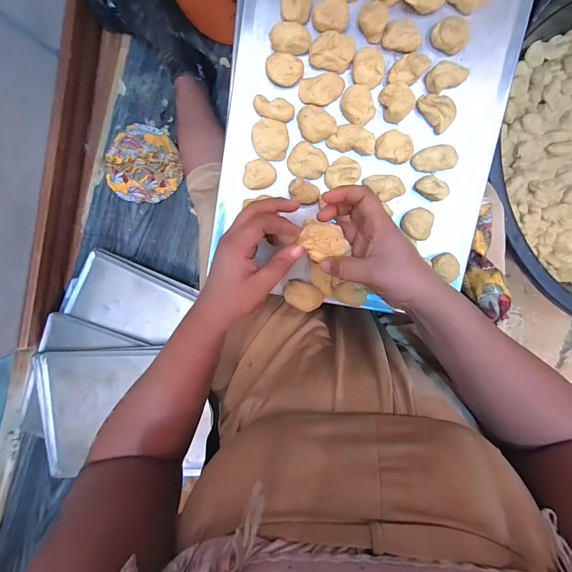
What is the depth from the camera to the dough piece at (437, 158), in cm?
35.9
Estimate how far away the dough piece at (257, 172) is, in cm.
35.8
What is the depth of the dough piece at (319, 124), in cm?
34.6
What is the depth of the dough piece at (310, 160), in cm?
35.7
